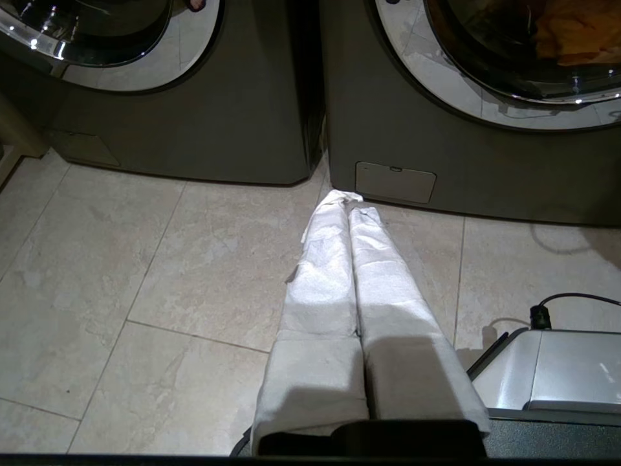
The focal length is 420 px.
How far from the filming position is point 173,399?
0.936 meters

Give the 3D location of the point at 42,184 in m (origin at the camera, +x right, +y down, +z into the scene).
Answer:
(-0.853, -0.153, 1.339)

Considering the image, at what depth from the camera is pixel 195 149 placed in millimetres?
1078

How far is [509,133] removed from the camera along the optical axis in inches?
30.32

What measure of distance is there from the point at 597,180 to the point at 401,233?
0.417 m

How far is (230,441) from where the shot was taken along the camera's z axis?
0.864m

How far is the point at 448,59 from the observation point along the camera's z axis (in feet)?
2.128

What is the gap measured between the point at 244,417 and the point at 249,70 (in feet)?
2.295

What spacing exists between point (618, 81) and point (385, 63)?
35.4 cm

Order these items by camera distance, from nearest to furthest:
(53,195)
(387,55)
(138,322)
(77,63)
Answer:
(387,55) < (77,63) < (138,322) < (53,195)

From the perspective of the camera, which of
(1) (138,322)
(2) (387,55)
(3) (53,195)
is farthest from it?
(3) (53,195)

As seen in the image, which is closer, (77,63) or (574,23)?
(574,23)

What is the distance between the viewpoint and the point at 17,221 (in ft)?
4.202

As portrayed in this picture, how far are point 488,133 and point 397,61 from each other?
22.7cm

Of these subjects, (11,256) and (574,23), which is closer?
(574,23)

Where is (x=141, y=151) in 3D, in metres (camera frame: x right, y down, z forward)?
(-0.459, -0.221, 1.147)

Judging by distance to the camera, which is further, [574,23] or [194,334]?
[194,334]

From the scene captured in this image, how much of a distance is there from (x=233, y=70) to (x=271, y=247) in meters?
0.443

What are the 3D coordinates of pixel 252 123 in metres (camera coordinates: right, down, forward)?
(-0.129, -0.240, 0.935)

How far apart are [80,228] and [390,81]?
0.974m

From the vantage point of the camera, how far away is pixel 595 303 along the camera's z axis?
36.28 inches

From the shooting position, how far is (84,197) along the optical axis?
4.206 ft

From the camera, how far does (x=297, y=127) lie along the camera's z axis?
0.946 meters
